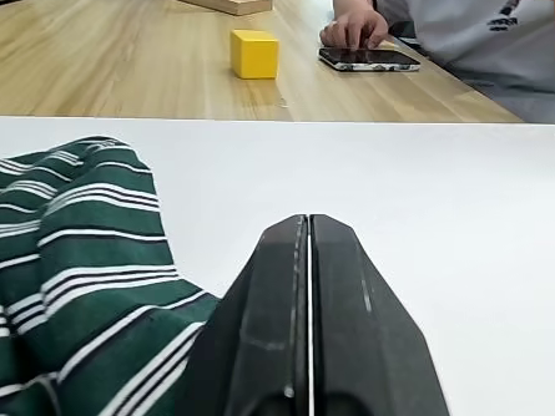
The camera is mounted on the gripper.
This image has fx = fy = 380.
open gripper how much for the yellow block? 5.1 centimetres
Can you tell how far the yellow block is from the camera? 40.3 centimetres
